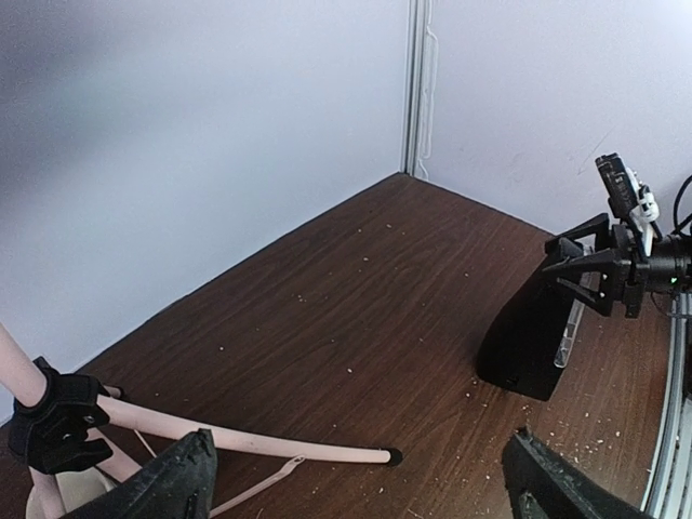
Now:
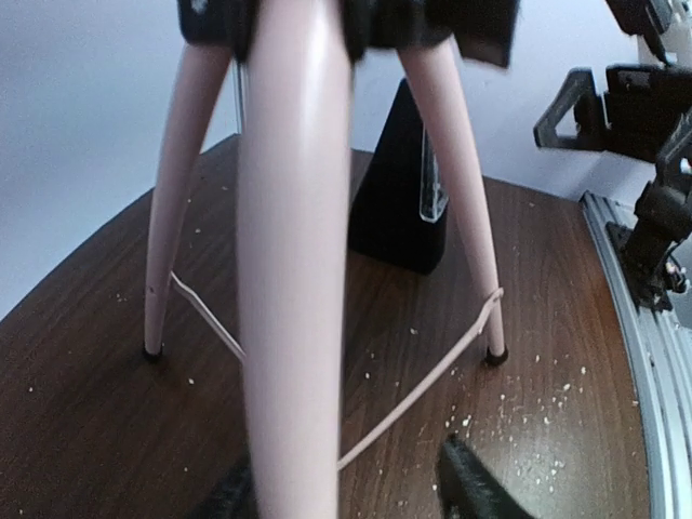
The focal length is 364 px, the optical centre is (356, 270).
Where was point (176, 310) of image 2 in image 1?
[345, 318]
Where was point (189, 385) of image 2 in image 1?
[348, 372]
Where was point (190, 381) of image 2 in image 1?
[349, 370]
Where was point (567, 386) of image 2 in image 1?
[600, 441]
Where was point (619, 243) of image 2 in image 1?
[690, 340]
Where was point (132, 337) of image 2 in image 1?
[309, 330]
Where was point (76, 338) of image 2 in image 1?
[263, 320]
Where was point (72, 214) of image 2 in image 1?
[266, 222]
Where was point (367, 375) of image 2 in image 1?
[467, 395]
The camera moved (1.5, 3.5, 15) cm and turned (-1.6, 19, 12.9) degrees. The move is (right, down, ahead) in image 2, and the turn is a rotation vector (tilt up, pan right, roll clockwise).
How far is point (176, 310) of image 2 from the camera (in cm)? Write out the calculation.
Match in image 1: (345, 318)
Lens distortion: too large to triangulate
Estimated depth ≈ 33.6 cm
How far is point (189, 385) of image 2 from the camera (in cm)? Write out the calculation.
Match in image 1: (348, 372)
Lens distortion: too large to triangulate
Estimated depth ≈ 27.6 cm
